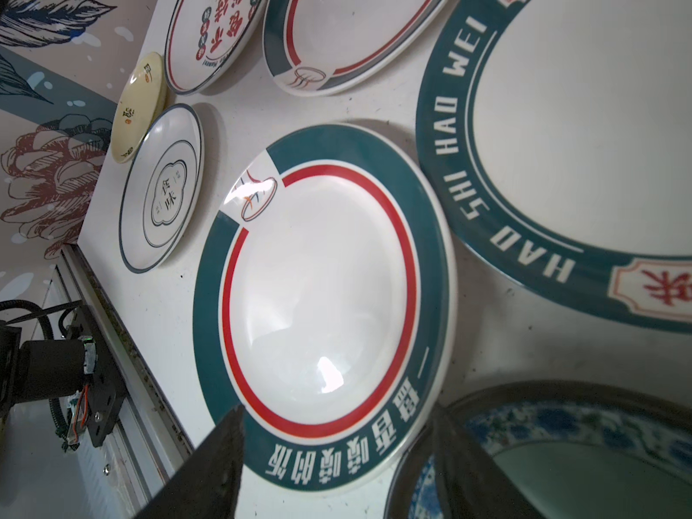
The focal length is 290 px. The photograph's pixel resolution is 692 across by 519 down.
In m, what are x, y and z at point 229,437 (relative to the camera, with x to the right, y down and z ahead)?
(-0.032, 0.046, 0.079)

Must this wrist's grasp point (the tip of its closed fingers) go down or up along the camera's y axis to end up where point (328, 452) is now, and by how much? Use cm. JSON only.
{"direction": "down", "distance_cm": 4.5}

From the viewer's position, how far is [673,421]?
0.091 m

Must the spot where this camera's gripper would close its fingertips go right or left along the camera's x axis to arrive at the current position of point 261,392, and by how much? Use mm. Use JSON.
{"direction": "left", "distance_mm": 52}

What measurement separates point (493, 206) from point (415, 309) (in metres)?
0.056

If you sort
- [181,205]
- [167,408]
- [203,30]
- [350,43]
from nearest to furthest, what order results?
[350,43], [167,408], [181,205], [203,30]

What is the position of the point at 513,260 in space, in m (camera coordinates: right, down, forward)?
(0.068, 0.000, 0.120)

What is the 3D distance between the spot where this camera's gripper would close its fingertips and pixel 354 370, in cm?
7.3

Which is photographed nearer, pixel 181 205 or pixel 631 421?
pixel 631 421

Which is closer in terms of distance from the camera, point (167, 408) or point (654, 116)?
point (654, 116)

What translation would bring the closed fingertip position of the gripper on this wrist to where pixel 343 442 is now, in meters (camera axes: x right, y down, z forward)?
(0.002, 0.038, 0.055)

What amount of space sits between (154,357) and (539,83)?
1.225ft

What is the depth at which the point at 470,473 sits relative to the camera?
6.9 cm

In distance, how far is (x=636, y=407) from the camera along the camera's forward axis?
96 mm

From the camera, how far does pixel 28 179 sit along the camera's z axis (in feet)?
1.597

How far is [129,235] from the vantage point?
1.137 feet

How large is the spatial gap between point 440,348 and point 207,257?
18.9 centimetres

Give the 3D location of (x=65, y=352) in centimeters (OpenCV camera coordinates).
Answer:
(-32.9, 10.2, 33.5)

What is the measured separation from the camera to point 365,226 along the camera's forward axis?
174 mm

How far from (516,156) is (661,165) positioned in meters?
0.049

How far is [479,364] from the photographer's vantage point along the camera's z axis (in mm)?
136

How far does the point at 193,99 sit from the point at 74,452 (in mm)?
433

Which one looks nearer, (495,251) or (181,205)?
(495,251)

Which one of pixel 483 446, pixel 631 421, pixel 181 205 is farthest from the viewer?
pixel 181 205

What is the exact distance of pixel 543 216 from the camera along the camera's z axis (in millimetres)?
126

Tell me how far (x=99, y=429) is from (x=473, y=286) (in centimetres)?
41.3

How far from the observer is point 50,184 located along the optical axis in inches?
20.04
